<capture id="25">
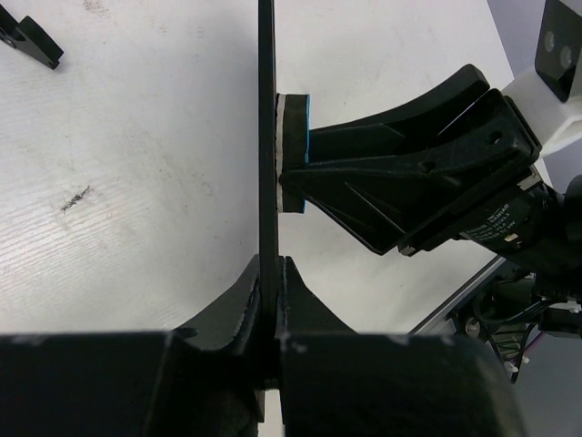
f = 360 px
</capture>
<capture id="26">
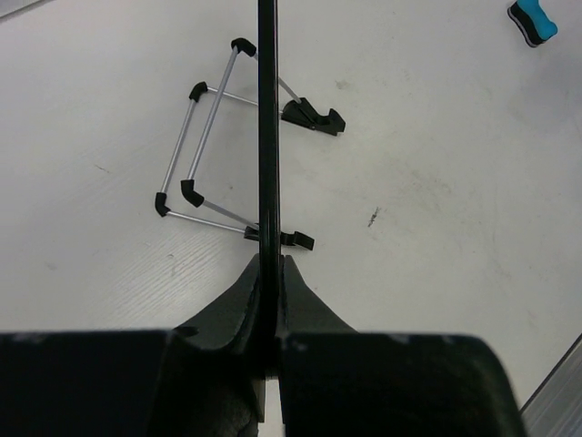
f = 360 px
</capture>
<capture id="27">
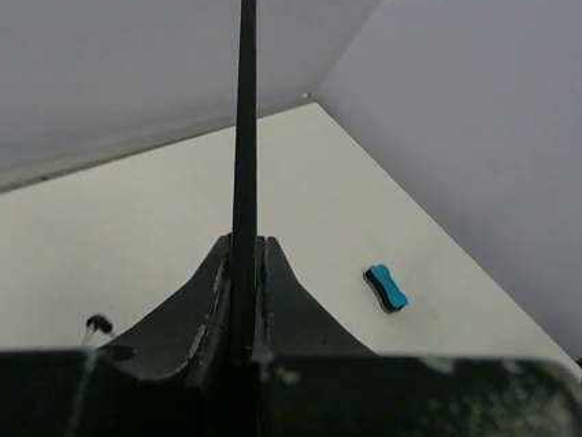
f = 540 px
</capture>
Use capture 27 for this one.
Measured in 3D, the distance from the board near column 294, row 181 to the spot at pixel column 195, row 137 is 7 inches.
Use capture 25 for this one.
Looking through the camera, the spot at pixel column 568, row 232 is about 8 inches away.
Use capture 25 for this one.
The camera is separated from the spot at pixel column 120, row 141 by 12 inches.
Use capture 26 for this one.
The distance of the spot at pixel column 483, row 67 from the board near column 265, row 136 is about 20 inches.
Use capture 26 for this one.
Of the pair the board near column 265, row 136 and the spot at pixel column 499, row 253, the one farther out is the spot at pixel column 499, row 253.
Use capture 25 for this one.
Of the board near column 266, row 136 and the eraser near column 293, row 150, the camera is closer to the board.
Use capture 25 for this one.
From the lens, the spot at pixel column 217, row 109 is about 14 inches away.
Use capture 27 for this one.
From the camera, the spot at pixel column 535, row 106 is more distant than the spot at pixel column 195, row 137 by 5 inches.
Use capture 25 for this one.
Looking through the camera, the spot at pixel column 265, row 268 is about 4 inches away.
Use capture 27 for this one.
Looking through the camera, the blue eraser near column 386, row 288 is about 31 inches away.
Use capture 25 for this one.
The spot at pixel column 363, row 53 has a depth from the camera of 18 inches.
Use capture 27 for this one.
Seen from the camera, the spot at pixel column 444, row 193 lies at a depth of 42 inches.
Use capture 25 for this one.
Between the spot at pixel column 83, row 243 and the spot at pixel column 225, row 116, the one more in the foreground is the spot at pixel column 83, row 243.
